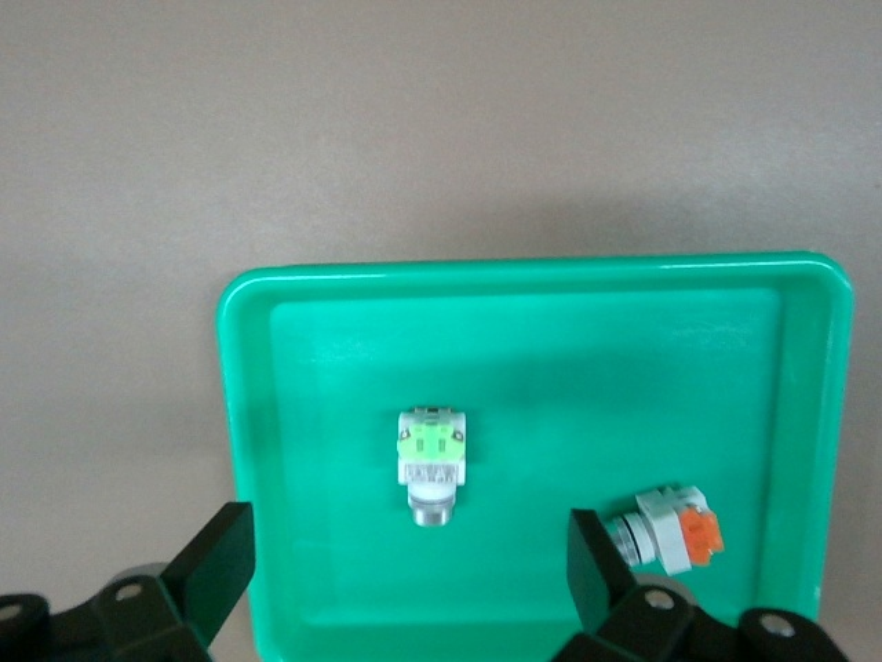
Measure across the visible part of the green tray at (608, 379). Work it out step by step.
True size ≈ 33.5 cm
Edge pixels: (234, 468), (833, 453)
Apparent size = sqrt((833 - 234)^2 + (468 - 453)^2) = 599 px
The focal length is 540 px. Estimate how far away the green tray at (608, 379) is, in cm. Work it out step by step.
Distance = focal length * true size / apparent size = 540 * 33.5 / 599 = 30.2 cm
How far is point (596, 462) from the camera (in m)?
0.324
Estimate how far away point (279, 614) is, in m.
0.331
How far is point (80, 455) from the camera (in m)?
0.321
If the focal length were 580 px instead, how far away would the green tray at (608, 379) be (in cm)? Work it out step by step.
Distance = focal length * true size / apparent size = 580 * 33.5 / 599 = 32.4 cm
